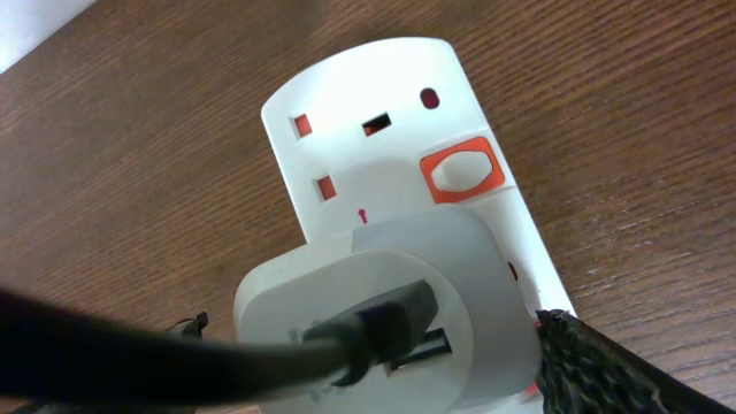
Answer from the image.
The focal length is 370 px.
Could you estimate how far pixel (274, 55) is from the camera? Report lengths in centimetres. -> About 15.5 cm.
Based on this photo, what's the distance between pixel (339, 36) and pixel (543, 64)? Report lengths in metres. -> About 0.076 m apart.
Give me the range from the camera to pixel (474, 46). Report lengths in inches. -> I'd say 5.2 in.
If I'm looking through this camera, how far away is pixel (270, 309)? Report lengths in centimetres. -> That's 8.5 cm.
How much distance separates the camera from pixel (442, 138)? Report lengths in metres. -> Depth: 0.109 m.
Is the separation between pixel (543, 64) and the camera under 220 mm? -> yes
